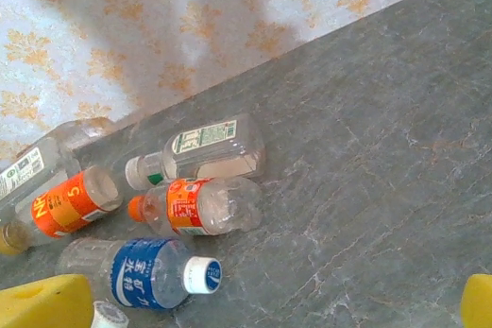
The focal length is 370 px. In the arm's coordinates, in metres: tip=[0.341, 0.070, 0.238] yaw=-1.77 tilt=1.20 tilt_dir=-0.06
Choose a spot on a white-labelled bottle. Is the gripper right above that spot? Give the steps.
White-labelled bottle: pixel (225, 148)
Where the gripper would land: below the picture
Error right in the picture ≈ -0.118 m
Error up in the picture ≈ 0.224 m
Picture right, in the arm's axes = (cos(yaw), sin(yaw)) = (cos(-1.77), sin(-1.77)) = (-0.198, -0.980)
Picture up, in the arm's axes = (-sin(yaw), cos(yaw)) = (0.980, -0.198)
Move = error right × picture right + error up × picture up = -0.118 × (-0.198, -0.980) + 0.224 × (0.980, -0.198) = (0.243, 0.071) m
Target = tip + move = (0.341, 0.070) + (0.243, 0.071) = (0.584, 0.141) m
Length of the move = √(0.243² + 0.071²) = 0.253 m
Lined up (within 0.02 m)? 0.253 ≥ 0.02, so no
